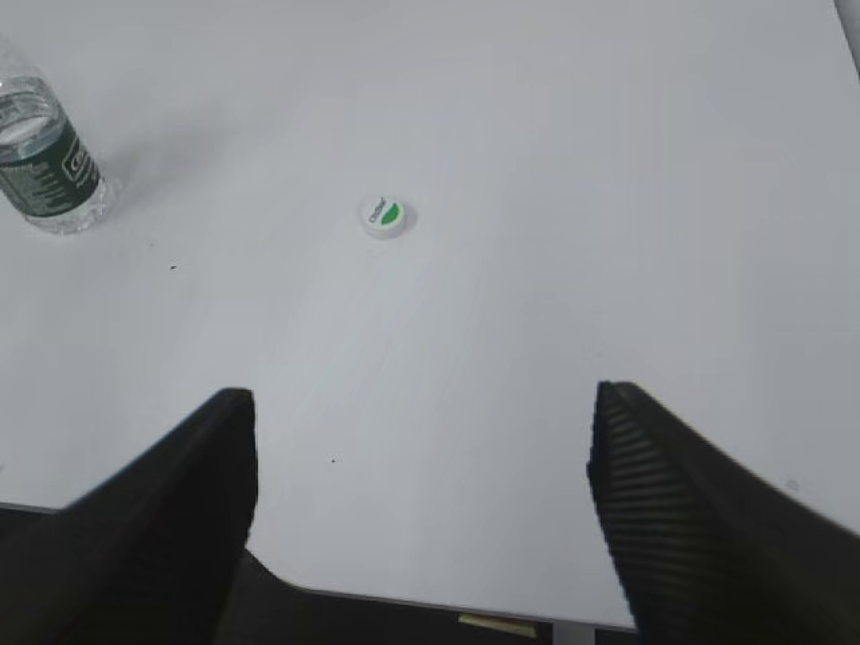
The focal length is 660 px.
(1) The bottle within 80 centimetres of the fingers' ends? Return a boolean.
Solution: True
